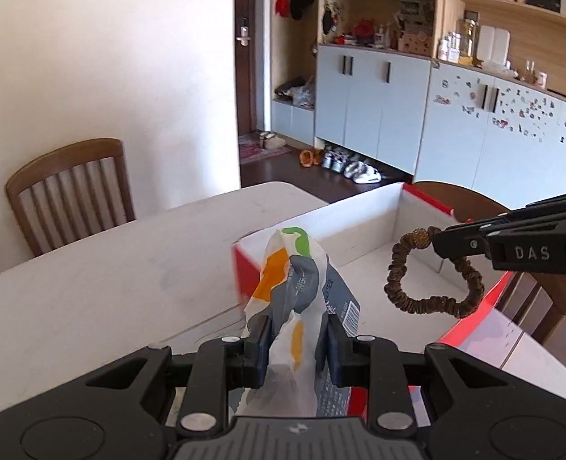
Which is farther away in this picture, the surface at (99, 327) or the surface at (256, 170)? surface at (256, 170)
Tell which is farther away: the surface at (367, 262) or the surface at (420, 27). surface at (420, 27)
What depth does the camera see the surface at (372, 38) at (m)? 2.25
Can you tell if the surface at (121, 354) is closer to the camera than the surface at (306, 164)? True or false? true
